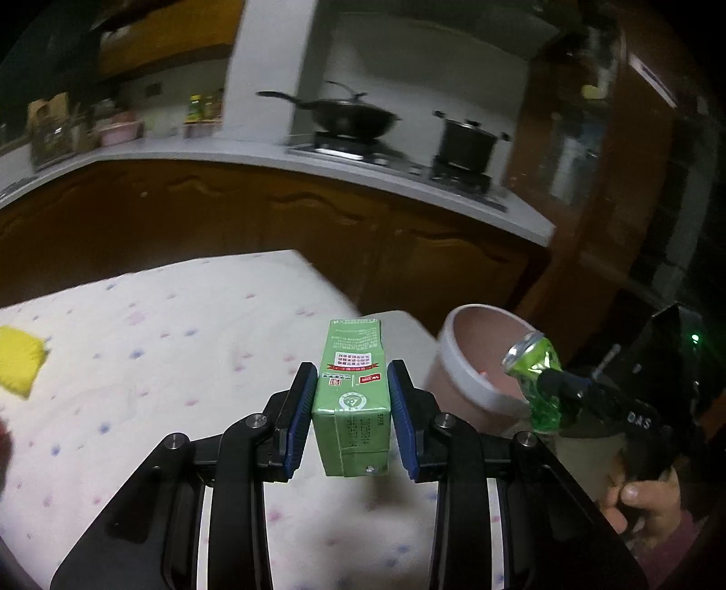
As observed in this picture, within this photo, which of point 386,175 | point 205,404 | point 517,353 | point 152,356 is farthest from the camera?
point 386,175

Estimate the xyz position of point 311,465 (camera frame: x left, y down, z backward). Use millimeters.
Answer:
(33, 145, -211)

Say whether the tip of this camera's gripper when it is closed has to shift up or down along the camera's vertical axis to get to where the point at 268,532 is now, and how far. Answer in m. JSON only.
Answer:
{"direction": "down", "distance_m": 0.146}

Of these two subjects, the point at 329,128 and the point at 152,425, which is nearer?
the point at 152,425

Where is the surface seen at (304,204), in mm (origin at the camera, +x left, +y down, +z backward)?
(133, -276, -792)

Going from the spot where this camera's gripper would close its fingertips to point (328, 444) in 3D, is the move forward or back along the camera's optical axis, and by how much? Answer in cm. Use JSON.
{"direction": "back", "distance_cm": 3.2}

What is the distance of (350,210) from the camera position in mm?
774

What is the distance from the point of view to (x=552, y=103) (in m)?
0.698

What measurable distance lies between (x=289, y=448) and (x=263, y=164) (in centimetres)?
83.3

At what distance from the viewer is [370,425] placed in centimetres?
9.1

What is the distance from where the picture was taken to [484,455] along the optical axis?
0.208ft

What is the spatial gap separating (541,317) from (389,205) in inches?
22.11

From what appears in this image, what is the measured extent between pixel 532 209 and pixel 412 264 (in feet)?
1.562

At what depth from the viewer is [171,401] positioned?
22.4 centimetres

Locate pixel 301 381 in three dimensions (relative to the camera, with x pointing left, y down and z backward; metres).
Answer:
(0.017, 0.030, -0.097)

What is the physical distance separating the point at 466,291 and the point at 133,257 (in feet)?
4.682

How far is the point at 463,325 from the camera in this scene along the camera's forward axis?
43.7 cm

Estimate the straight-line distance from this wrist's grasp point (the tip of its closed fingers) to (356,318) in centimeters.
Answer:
26.0

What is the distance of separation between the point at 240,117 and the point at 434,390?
3.930 feet

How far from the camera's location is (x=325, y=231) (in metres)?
0.822

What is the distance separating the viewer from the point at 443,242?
77.1cm

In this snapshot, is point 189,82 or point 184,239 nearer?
point 184,239

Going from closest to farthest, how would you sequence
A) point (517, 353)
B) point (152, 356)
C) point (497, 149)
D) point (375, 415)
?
point (375, 415) → point (517, 353) → point (152, 356) → point (497, 149)

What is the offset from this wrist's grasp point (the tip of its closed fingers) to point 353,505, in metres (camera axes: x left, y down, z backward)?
(-0.003, 0.137, -0.055)

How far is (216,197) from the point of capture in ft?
2.706

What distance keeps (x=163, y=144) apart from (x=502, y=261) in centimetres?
140.8

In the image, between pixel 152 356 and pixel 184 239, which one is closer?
pixel 152 356
